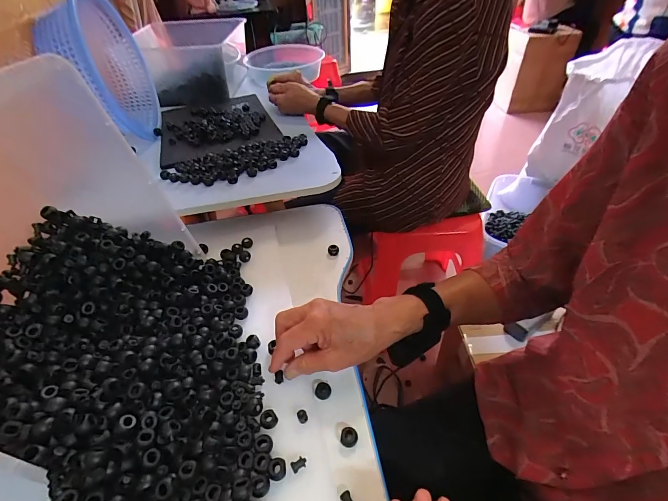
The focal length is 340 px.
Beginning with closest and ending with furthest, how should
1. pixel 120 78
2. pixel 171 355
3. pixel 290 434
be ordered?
1. pixel 290 434
2. pixel 171 355
3. pixel 120 78

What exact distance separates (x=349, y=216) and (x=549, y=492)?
24.55 inches

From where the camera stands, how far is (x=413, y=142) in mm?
697

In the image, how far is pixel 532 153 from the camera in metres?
1.332

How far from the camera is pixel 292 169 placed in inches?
24.17

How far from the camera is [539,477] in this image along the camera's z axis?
1.065 feet

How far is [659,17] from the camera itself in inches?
62.07

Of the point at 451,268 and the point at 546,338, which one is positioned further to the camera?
the point at 451,268

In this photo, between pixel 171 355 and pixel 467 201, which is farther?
pixel 467 201

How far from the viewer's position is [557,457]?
0.331m

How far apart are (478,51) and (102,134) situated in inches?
24.26

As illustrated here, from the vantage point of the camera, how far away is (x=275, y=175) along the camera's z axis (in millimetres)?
604

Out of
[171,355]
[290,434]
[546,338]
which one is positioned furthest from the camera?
[546,338]

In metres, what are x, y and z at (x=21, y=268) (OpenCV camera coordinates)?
(-0.366, 0.021, 0.396)

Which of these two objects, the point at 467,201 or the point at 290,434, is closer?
the point at 290,434

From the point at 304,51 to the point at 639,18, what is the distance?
68.54 inches

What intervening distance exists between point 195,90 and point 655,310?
1008 millimetres

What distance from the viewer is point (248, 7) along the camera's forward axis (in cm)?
202.9

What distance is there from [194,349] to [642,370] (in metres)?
0.412

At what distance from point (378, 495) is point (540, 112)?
2.604 metres

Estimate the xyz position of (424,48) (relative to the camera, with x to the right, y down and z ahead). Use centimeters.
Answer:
(15.5, -34.8, 58.2)

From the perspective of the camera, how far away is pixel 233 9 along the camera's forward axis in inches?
82.54

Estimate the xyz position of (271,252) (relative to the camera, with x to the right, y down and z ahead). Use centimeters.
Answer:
(-10.1, 0.3, 55.0)
